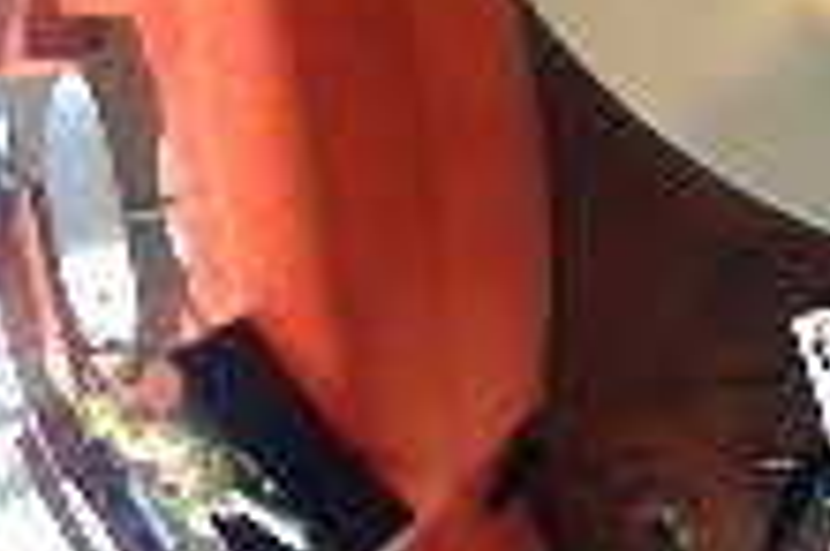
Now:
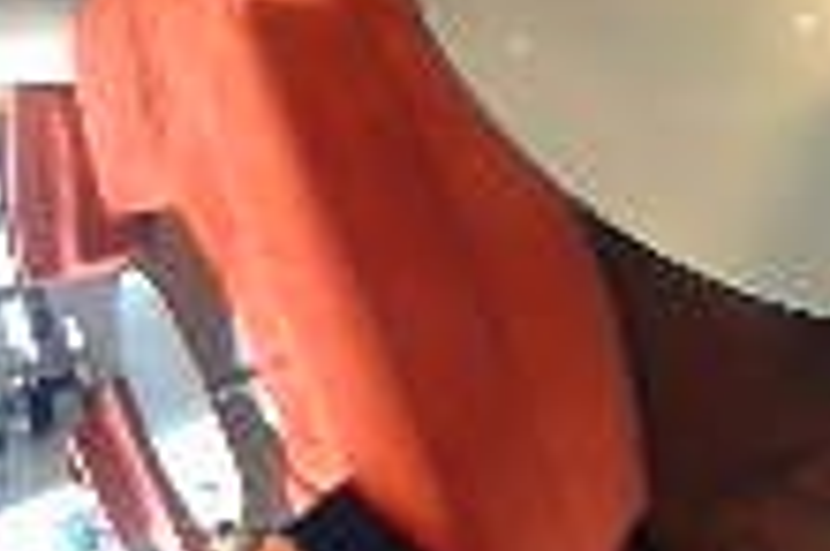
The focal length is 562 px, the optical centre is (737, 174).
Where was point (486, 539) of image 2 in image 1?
[375, 403]
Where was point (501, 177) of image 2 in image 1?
[467, 41]
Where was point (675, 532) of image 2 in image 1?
[560, 438]
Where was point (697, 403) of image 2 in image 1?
[612, 313]
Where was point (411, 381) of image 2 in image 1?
[332, 223]
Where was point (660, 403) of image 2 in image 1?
[574, 306]
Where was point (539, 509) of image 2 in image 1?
[434, 384]
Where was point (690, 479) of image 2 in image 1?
[588, 387]
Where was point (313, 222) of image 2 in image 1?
[267, 38]
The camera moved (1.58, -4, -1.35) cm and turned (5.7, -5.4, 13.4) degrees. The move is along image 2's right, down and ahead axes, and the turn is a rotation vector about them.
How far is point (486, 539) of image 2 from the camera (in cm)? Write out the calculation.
Same point in image 1: (375, 403)
Lens distortion: too large to triangulate
Depth ≈ 67.0 cm
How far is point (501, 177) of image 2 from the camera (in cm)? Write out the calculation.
Same point in image 1: (467, 41)
Lens distortion: too large to triangulate
Depth ≈ 99.2 cm
